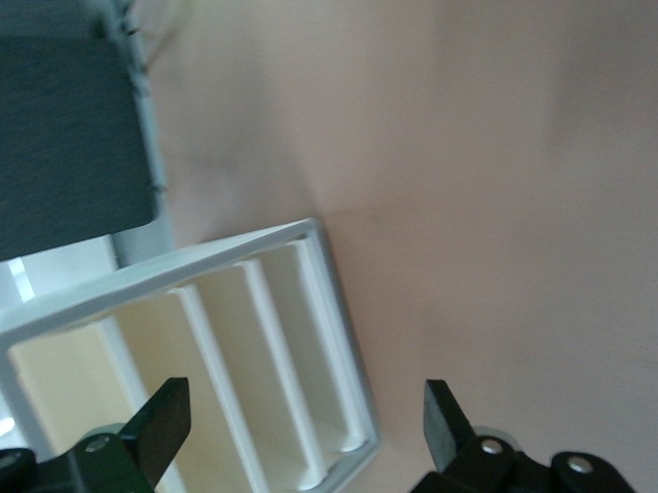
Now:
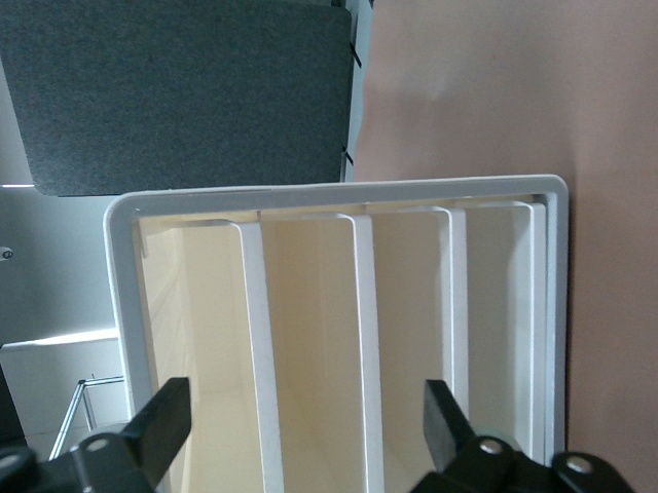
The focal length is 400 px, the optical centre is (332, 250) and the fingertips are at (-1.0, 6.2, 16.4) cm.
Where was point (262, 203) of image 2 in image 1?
[110, 303]
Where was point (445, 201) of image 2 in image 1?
[243, 257]
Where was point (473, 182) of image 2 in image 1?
[257, 239]
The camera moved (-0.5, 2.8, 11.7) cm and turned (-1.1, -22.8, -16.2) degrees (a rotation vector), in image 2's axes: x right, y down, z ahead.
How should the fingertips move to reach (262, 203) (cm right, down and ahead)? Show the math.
Match in image 1: (110, 303)
Lens distortion: small
Without the rotation = (110, 303) rotated by (1.1, 22.8, 16.2) degrees = (283, 254)
Parallax in y = 254 - 203 = 51 px
Pixels from centre = 254 - 250 = 4 px
Depth = (focal length * move down - pixels from centre * move ahead) / parallax = (400 * 2.8 - 4 * 11.7) / 51 = (1120 - 46.8) / 51 = 1073.2 / 51 = 21.0 cm
Right of the camera = (x - centre x) * depth / focal length = (262 - 332) * 21.0 / 400 = -3.7 cm
Down from the camera = (y - centre y) * depth / focal length = (203 - 250) * 21.0 / 400 = -2.5 cm
From the fingertips = (right, down, depth) - fingertips = (-3.7, -2.5, 21.0) - (-1.0, 6.2, 16.4) = (-2.7, -8.7, 4.6) cm
Between the fingers? no
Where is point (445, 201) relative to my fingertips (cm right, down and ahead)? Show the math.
Match in image 1: (243, 257)
Lens distortion: small
Without the rotation = (243, 257) rotated by (1.1, 22.8, 16.2) degrees = (405, 247)
Parallax in y = 247 - 201 = 46 px
Pixels from centre = 247 - 250 = -3 px
Depth = (focal length * move down - pixels from centre * move ahead) / parallax = (400 * 2.8 - (-3) * 11.7) / 46 = (1120 - (-35.1)) / 46 = 1155.1 / 46 = 25.1 cm
Right of the camera = (x - centre x) * depth / focal length = (445 - 332) * 25.1 / 400 = 7.1 cm
Down from the camera = (y - centre y) * depth / focal length = (201 - 250) * 25.1 / 400 = -3.1 cm
From the fingertips = (right, down, depth) - fingertips = (7.1, -3.1, 25.1) - (-1.0, 6.2, 16.4) = (8.1, -9.3, 8.7) cm
Between the fingers? no
